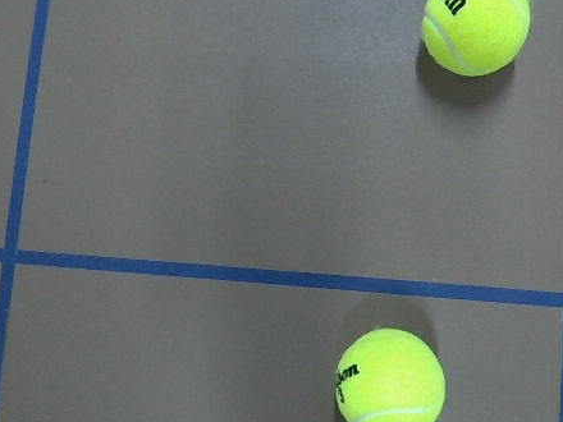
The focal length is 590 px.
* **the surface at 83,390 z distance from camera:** 17 in
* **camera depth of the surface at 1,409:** 17 in
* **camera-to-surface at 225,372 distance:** 17 in
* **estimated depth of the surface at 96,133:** 18 in
